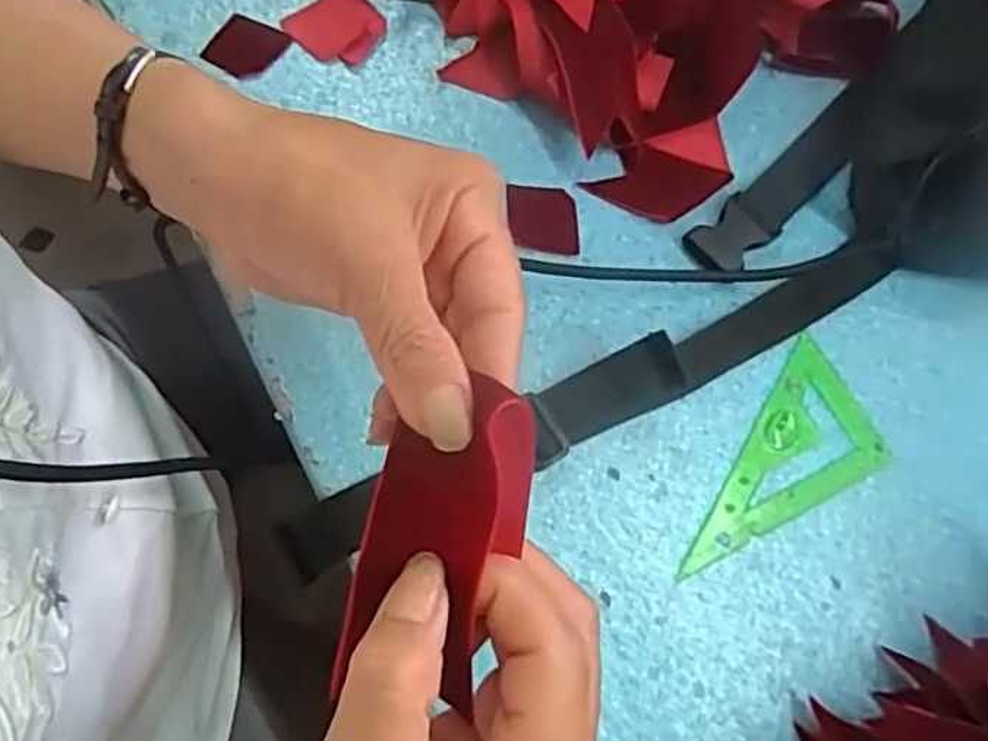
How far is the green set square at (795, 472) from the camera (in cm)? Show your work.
Opposite edges: (809, 335), (685, 580)
Physical size ≈ 12.1 cm
Apparent size = √((809 − 685)² + (580 − 335)²) = 275 px
Focal length ≈ 820 px
Depth = focal length × physical size / apparent size = 820 × 12.1 / 275 = 36.1 cm
